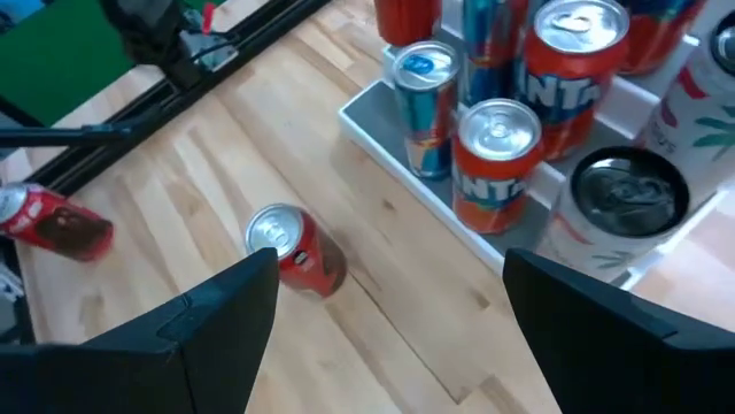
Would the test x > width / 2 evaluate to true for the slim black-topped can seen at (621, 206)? Yes
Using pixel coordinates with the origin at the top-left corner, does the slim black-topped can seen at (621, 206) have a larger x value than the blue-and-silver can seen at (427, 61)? Yes
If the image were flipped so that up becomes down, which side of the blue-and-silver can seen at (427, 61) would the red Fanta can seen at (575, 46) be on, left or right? Right
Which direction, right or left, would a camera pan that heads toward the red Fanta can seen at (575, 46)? Right
